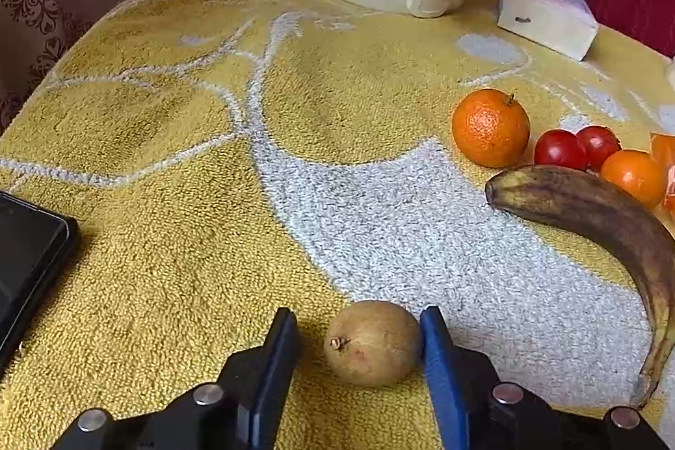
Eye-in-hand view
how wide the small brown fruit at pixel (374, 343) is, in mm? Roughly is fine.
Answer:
I'd put it at 28 millimetres.
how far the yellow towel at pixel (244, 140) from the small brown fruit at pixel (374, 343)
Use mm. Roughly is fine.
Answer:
About 112 millimetres apart.
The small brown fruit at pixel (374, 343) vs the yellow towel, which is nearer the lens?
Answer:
The small brown fruit is closer to the camera.
